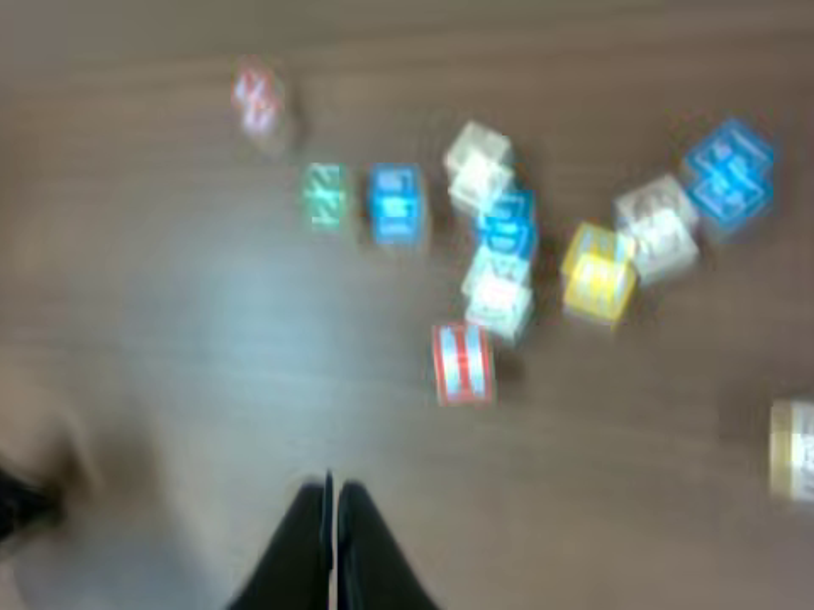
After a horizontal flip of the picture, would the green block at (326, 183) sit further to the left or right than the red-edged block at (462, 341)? right
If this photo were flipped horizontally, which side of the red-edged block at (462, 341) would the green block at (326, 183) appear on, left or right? right
